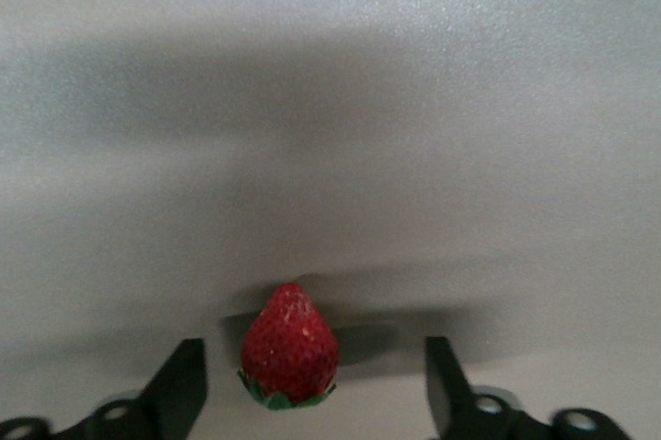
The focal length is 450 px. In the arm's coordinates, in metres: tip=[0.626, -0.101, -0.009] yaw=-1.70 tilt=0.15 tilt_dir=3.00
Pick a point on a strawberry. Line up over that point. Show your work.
Strawberry: at (290, 345)
Spot straight below the gripper: (315, 352)
Offset right in the image ≈ -0.006 m
Offset up in the image ≈ 0.019 m
Image right, in the arm's axes = (cos(yaw), sin(yaw)) = (cos(-1.70), sin(-1.70)) = (-0.129, -0.992)
Image up, in the arm's axes = (-sin(yaw), cos(yaw)) = (0.992, -0.129)
Move = offset right × image right + offset up × image up = -0.006 × (-0.129, -0.992) + 0.019 × (0.992, -0.129) = (0.020, 0.004) m
Goal = tip + move = (0.626, -0.101) + (0.020, 0.004) = (0.646, -0.097) m
Distance to move = √(0.020² + 0.004²) = 0.02040 m
Lined up already (within 0.02 m)? 0.02040 ≥ 0.02, so no
